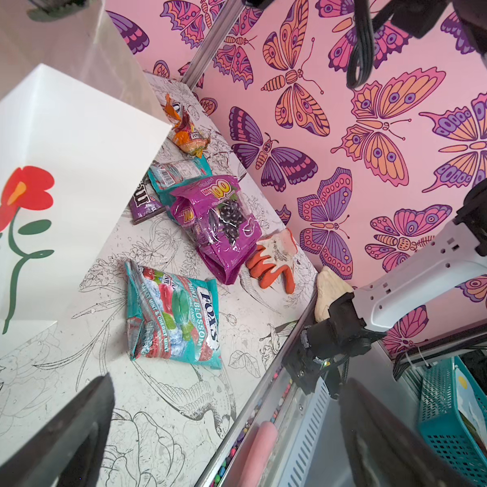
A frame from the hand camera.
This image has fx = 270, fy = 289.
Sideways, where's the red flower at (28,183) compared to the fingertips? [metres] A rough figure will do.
left by 0.10m
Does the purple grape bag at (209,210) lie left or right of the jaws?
left
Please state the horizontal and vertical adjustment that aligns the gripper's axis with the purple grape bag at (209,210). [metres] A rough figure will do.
left by 0.03m, then down by 0.08m
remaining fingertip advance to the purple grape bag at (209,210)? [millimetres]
377mm
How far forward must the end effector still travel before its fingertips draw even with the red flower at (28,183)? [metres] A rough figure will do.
0.07m
